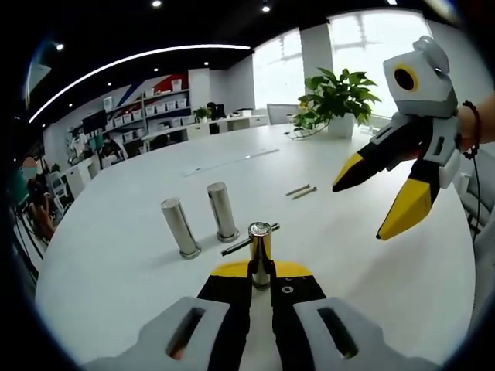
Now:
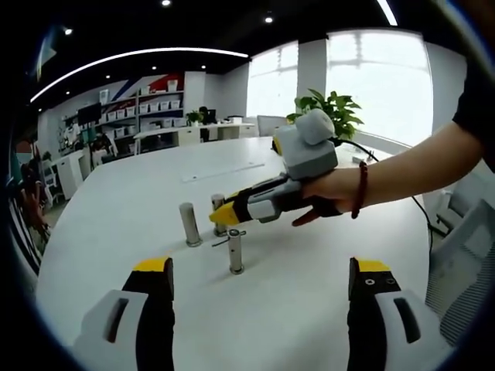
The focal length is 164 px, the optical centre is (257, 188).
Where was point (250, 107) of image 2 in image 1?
[259, 98]
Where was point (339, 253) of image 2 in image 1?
[389, 254]
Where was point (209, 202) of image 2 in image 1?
hidden
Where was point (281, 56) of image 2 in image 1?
[284, 45]
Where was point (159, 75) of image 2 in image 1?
[162, 76]
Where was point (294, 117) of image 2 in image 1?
[306, 99]
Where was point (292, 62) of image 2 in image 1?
[296, 49]
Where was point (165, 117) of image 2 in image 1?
[173, 117]
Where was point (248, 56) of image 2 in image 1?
[250, 48]
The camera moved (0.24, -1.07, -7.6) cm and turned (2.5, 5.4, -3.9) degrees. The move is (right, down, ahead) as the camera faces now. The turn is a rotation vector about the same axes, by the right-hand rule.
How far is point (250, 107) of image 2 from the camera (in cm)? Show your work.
In image 1: (259, 98)
Lens distortion: too large to triangulate
Estimated depth ≈ 418.7 cm
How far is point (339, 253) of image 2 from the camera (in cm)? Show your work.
In image 1: (389, 254)
Lens distortion: too large to triangulate
Estimated depth ≈ 21.0 cm
